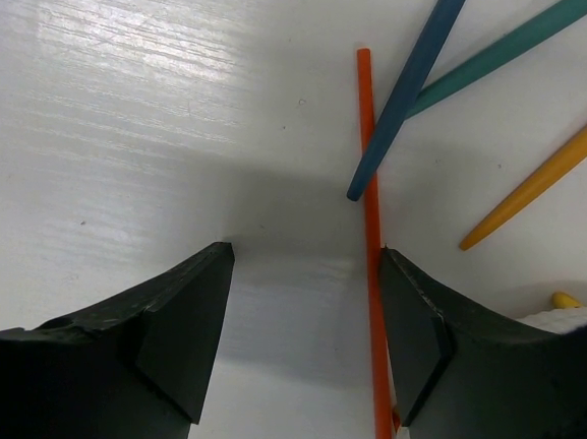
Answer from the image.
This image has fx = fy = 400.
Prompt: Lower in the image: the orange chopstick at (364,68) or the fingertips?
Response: In the image, the fingertips appear lower than the orange chopstick at (364,68).

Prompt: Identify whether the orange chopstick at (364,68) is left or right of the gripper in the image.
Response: The answer is right.

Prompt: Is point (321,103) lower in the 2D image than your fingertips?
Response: No.

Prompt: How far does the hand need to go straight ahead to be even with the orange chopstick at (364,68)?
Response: 1.6 in along the approach axis.

